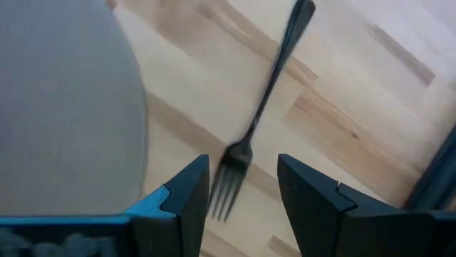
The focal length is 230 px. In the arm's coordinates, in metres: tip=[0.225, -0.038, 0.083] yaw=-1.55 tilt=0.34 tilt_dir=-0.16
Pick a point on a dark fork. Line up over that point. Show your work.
Dark fork: at (236, 158)
Where the gripper would land: (230, 143)
Offset right in the image ≈ 0.007 m
Offset up in the image ≈ -0.013 m
Image right, in the arm's axes = (cos(yaw), sin(yaw)) = (cos(-1.55), sin(-1.55)) = (0.021, -1.000)
Image up, in the arm's axes = (-sin(yaw), cos(yaw)) = (1.000, 0.021)
Move = offset right · image right + offset up · image up = 0.007 · (0.021, -1.000) + (-0.013) · (1.000, 0.021) = (-0.013, -0.007) m
Goal = tip + move = (0.225, -0.038) + (-0.013, -0.007) = (0.212, -0.045) m
Distance to move = √((-0.013)² + (-0.007)²) = 0.015 m
Lined up to begin with (within 0.02 m)? 0.015 < 0.02, so yes
